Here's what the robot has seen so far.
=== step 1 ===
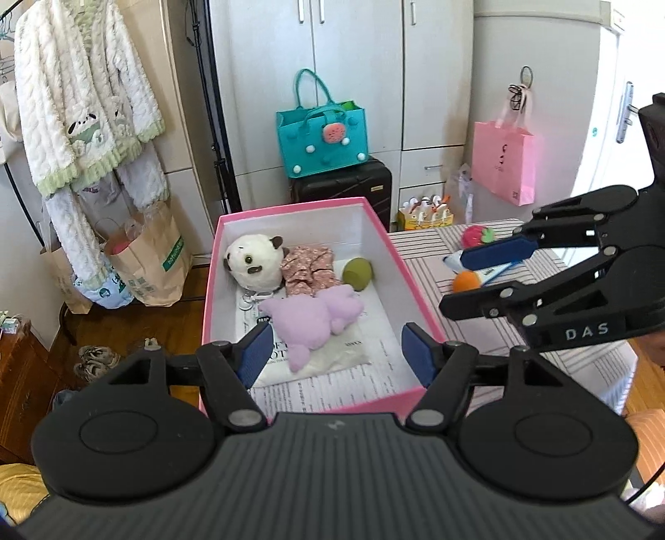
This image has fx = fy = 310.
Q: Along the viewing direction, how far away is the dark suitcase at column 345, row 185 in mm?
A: Approx. 1024 mm
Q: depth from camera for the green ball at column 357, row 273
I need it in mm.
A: Approx. 421 mm
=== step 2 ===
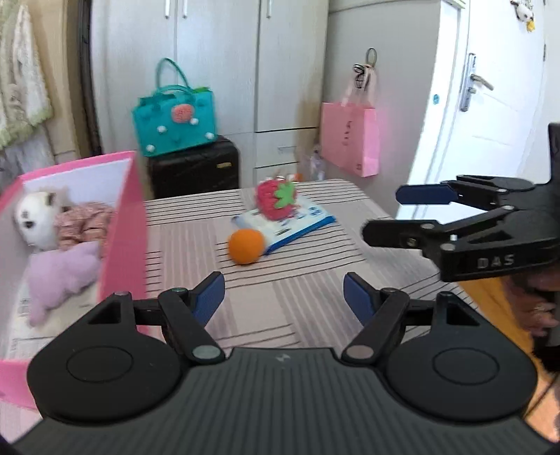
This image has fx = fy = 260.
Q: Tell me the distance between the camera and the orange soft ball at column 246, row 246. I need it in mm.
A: Approx. 291 mm
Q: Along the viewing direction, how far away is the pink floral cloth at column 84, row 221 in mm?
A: Approx. 272 mm
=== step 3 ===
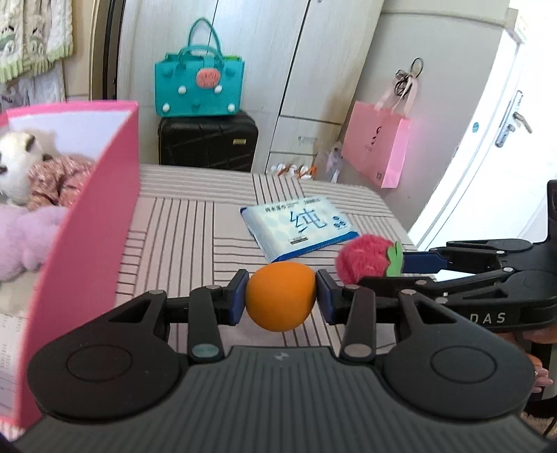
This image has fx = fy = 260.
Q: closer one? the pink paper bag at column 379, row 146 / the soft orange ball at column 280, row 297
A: The soft orange ball
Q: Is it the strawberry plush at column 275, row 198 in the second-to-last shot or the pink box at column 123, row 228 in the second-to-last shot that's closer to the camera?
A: The pink box
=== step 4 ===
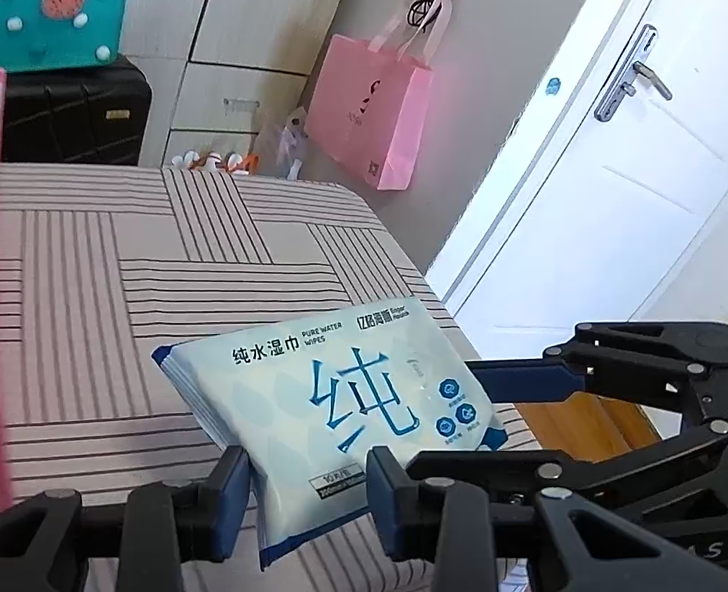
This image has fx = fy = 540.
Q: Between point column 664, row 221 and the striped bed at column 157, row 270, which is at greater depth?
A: Point column 664, row 221
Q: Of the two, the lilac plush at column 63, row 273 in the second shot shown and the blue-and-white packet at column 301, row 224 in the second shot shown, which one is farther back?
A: The blue-and-white packet
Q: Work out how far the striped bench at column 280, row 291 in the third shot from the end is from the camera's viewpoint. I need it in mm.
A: Approx. 274 mm
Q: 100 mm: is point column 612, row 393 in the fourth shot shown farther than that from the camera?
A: Yes
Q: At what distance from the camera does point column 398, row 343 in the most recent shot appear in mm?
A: Approx. 218 mm
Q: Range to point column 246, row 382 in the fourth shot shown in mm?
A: Approx. 177 mm
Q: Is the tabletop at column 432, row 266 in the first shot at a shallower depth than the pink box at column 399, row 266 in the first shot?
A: No
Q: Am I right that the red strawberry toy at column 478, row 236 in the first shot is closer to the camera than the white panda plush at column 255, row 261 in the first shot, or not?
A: No
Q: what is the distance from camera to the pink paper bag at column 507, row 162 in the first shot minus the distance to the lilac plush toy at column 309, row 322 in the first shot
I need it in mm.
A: Approx. 632 mm
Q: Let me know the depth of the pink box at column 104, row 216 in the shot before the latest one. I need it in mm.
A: Approx. 158 mm
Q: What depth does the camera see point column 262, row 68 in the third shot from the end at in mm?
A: Approx. 1009 mm
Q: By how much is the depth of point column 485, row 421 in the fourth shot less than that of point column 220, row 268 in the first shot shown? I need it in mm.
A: 150 mm
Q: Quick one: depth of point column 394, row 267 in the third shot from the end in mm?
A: Approx. 313 mm
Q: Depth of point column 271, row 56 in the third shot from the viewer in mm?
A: Approx. 898 mm
